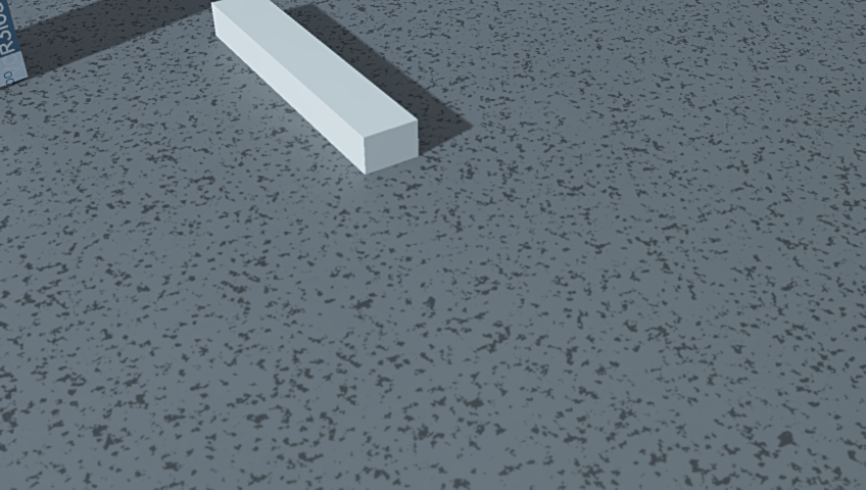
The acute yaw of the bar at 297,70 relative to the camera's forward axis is 32°.
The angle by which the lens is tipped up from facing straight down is 53°.
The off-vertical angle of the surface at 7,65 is 0°.
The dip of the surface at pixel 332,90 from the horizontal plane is 0°.
